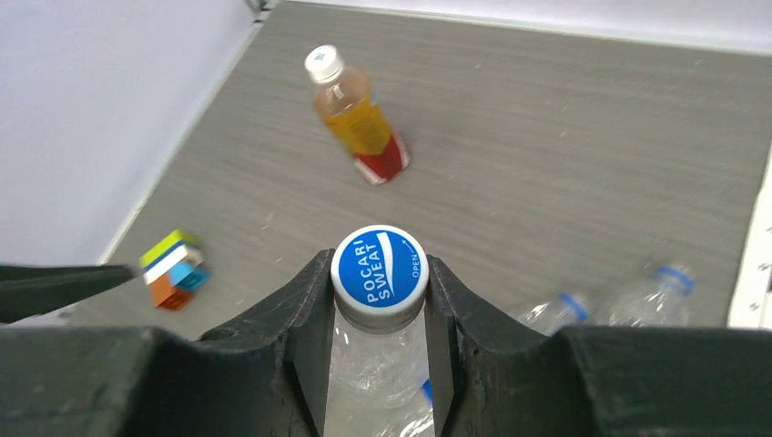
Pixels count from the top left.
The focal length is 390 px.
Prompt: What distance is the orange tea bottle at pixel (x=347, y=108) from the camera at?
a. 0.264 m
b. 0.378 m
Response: b

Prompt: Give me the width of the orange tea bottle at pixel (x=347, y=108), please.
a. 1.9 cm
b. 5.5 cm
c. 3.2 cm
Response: b

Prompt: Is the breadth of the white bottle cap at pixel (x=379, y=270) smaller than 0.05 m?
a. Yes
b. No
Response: a

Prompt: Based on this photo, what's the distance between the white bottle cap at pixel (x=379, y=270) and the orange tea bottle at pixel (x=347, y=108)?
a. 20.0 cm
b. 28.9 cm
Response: b

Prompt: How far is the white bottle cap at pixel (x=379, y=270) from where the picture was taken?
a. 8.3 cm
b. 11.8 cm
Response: b

